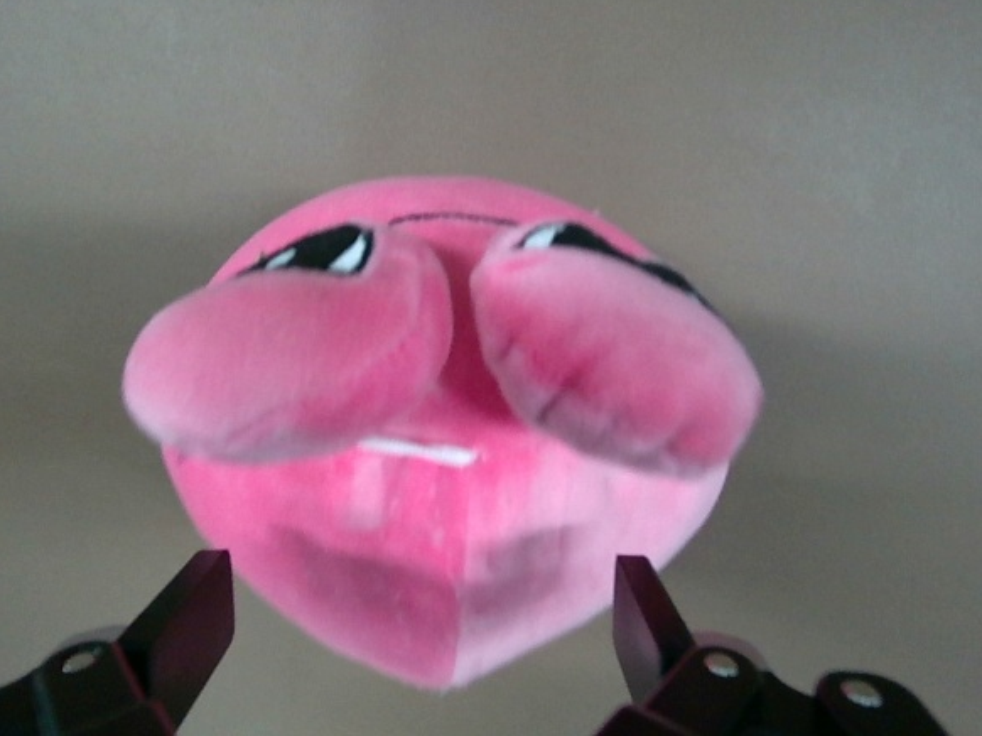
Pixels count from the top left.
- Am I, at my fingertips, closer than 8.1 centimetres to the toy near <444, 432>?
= yes
